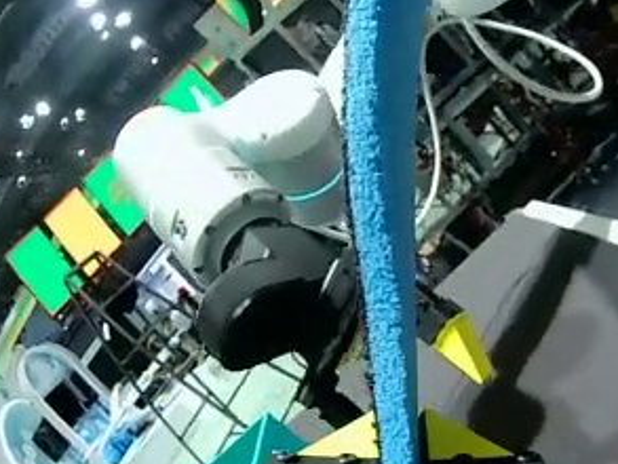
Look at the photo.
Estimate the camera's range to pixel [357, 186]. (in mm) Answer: The depth is 67 mm.
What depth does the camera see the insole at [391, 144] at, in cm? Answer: 6.5 cm from the camera.
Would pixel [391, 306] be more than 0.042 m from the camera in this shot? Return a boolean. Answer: True
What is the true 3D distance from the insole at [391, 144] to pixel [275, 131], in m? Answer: The distance is about 0.324 m.
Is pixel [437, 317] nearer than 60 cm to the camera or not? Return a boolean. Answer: True
